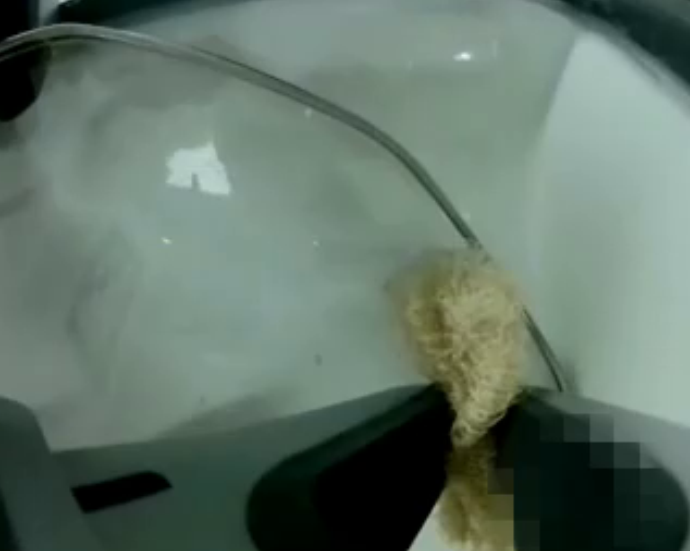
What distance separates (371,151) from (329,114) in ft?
0.08

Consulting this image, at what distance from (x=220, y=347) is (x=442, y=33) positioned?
15.6 centimetres

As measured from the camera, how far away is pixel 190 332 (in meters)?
0.15

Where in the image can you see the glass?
(188, 201)

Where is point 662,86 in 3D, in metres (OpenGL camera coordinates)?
(0.085, 0.053, -0.053)

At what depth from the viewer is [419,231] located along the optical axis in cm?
14.0

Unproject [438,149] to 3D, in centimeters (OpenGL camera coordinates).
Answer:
(3.8, 5.5, -13.2)

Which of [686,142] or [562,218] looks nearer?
[686,142]

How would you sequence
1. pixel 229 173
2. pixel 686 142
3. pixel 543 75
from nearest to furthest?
pixel 686 142 → pixel 543 75 → pixel 229 173

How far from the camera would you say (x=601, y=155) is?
8.7cm

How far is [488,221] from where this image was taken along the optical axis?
0.14 meters

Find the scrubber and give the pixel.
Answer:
(466, 329)

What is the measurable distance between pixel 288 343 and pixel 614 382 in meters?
0.13

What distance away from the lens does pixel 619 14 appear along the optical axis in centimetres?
5.8

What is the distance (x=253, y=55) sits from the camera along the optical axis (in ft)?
0.41

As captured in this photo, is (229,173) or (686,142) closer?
(686,142)

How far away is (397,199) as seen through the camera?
0.14 meters

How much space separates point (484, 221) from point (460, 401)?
8.2 centimetres

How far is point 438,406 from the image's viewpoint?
0.10m
